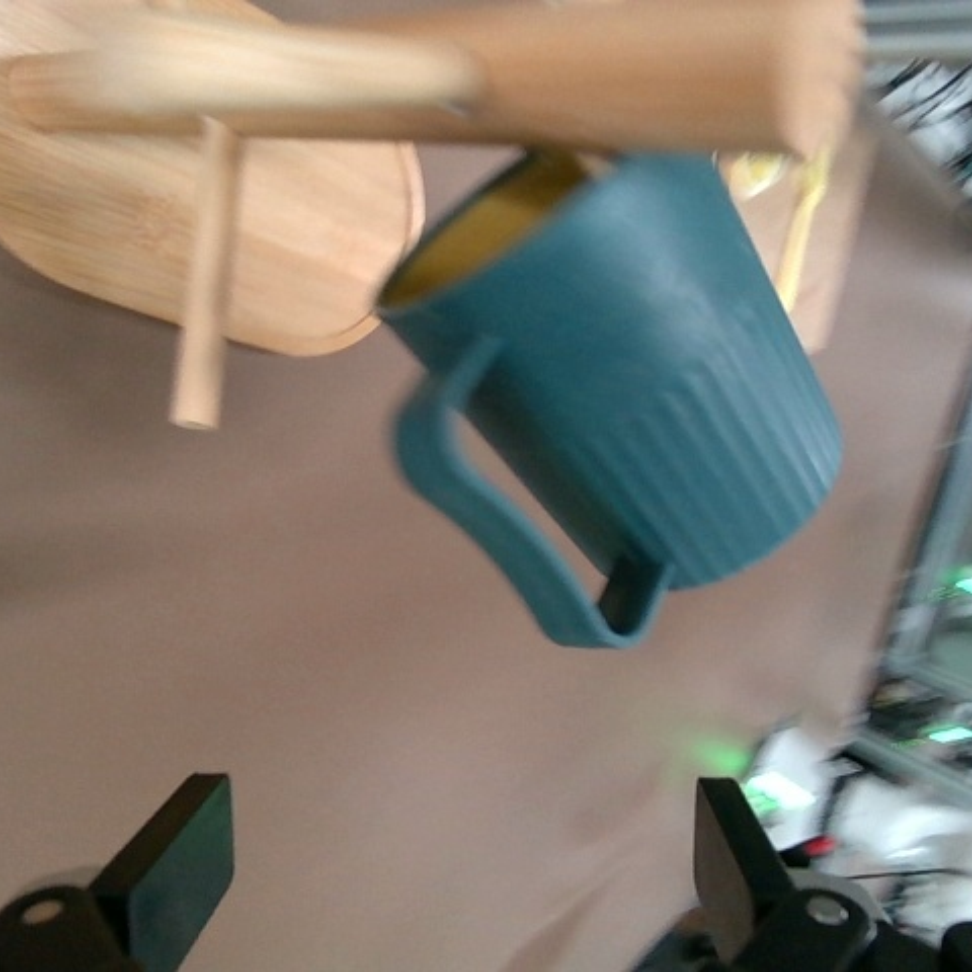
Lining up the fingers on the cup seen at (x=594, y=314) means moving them 26 mm to the right and 99 mm up.
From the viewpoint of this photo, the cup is 158 mm away.
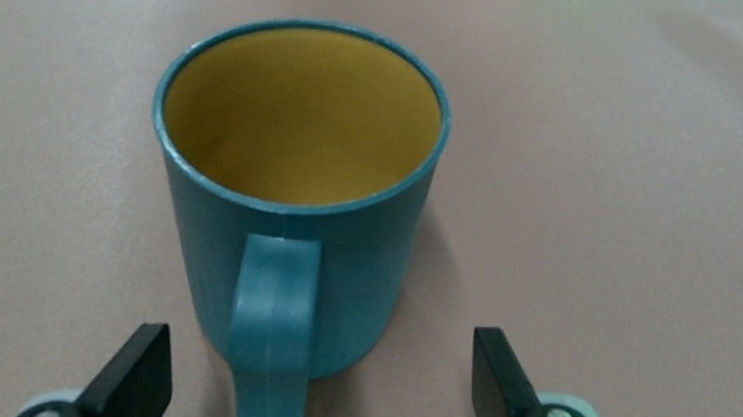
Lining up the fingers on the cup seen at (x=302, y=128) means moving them 10 mm to the left and 56 mm up.
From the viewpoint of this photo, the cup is 211 mm away.
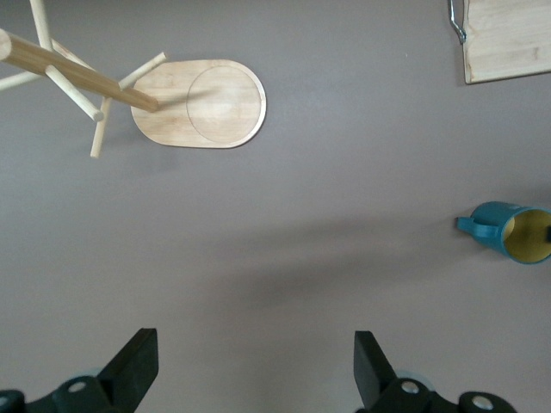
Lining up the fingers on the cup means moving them 323 mm to the right and 10 mm up.
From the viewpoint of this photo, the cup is 462 mm away.
